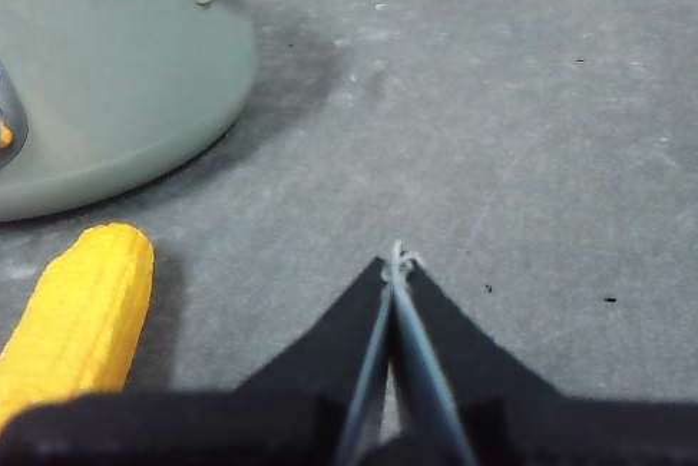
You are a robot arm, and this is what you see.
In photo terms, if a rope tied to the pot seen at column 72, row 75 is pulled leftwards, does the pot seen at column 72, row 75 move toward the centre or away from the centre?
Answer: away from the centre
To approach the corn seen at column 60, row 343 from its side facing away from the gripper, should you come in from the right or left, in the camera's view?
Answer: left
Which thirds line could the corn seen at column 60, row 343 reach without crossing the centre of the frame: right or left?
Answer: left
